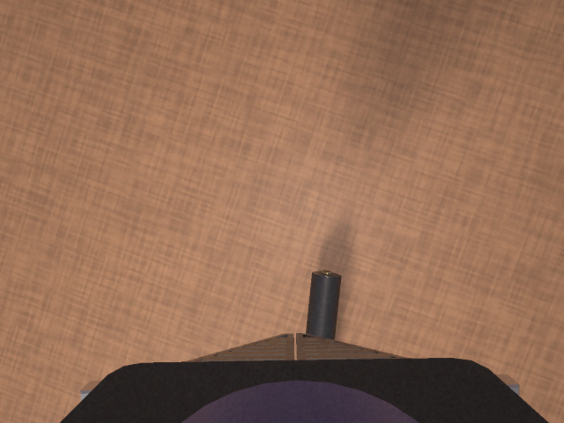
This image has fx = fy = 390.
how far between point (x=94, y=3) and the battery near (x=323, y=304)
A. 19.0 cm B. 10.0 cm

A

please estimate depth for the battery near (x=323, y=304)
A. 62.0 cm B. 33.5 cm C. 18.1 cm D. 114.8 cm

C

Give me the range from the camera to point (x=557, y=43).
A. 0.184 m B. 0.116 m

A

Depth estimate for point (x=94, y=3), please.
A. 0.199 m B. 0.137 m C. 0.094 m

A

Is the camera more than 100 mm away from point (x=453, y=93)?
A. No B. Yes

B

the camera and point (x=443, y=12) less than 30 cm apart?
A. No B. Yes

B

